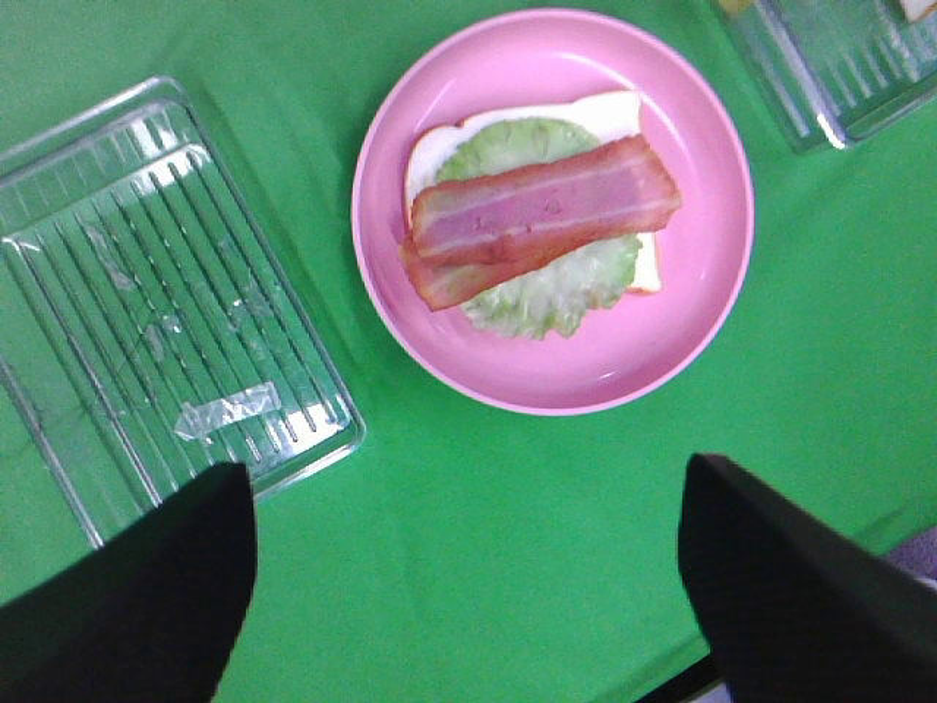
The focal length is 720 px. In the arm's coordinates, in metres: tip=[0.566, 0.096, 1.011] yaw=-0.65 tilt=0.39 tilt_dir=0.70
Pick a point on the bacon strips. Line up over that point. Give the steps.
Bacon strips: at (542, 218)
Where the gripper would land: (409, 385)
Offset right in the picture ≈ 0.066 m
Offset up in the picture ≈ 0.088 m
Picture right, in the arm's axes = (cos(yaw), sin(yaw)) = (cos(-0.65), sin(-0.65)) = (0.796, -0.605)
Picture up, in the arm's axes = (-sin(yaw), cos(yaw)) = (0.605, 0.796)
Move = offset right · picture right + offset up · picture up = 0.066 · (0.796, -0.605) + 0.088 · (0.605, 0.796) = (0.106, 0.030) m
New position = tip + move = (0.566, 0.096) + (0.106, 0.030) = (0.672, 0.126) m
Distance to move = √(0.106² + 0.030²) = 0.110 m
Already lined up (within 0.02 m)? 0.110 ≥ 0.02, so no
